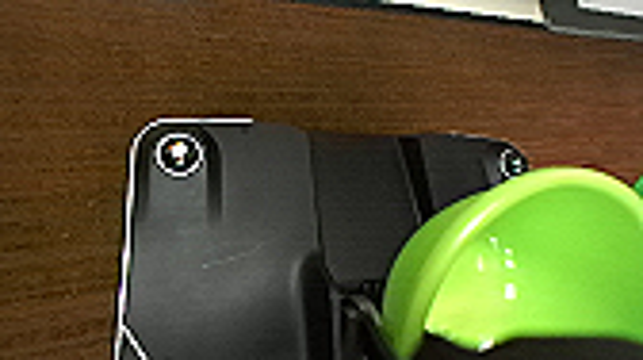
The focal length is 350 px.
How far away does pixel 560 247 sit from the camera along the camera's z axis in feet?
0.45

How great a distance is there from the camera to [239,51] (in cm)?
79.4

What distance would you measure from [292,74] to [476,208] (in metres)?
0.76

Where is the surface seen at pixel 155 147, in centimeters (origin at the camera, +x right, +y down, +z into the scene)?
(-20.4, -4.0, 42.6)

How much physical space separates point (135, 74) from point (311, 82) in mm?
382

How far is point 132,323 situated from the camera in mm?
374

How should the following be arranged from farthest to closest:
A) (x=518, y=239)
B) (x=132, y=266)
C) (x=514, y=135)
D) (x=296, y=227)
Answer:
(x=514, y=135) > (x=296, y=227) > (x=132, y=266) > (x=518, y=239)

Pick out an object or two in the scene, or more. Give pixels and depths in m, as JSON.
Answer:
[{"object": "small lime-green bowl", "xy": [537, 258], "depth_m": 0.143}]

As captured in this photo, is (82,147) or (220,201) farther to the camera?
(82,147)

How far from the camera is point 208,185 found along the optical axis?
0.44m

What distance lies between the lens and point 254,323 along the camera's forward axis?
0.41 metres

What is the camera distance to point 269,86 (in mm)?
806

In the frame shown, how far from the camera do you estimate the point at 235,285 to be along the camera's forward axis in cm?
41.3

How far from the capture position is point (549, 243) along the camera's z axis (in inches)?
5.48

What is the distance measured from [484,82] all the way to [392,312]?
1.01m

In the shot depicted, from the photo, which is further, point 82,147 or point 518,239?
point 82,147

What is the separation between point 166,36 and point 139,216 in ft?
1.70

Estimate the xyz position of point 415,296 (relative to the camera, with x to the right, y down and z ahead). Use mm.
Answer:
(33, 41, 122)
